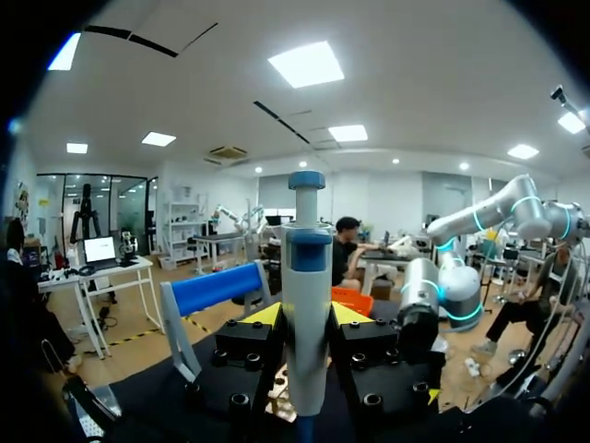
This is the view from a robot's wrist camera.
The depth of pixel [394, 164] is 444.2 centimetres.
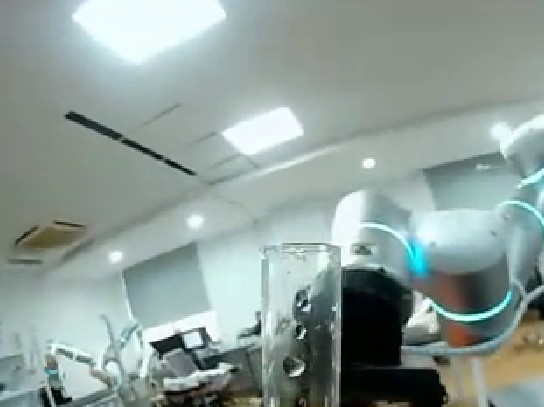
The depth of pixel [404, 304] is 25.4 centimetres.
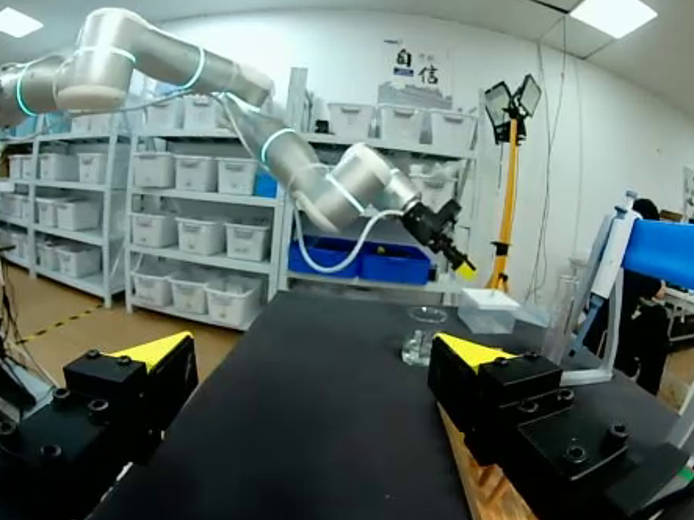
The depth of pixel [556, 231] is 244.1 centimetres.
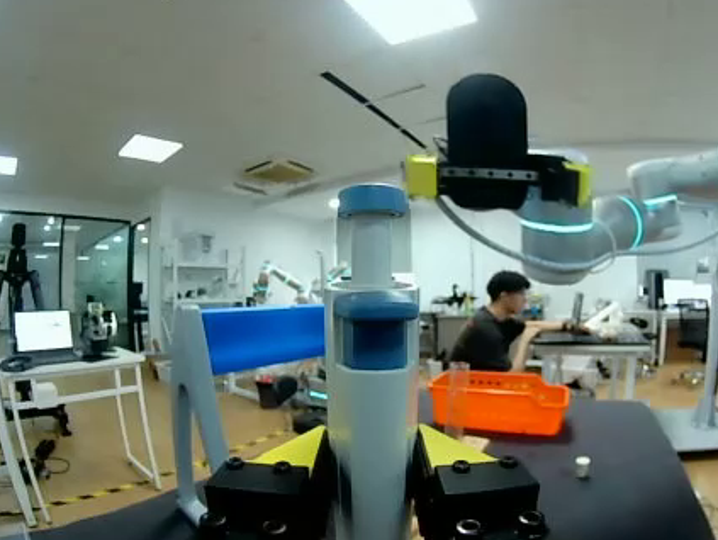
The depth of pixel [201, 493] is 40.5 centimetres.
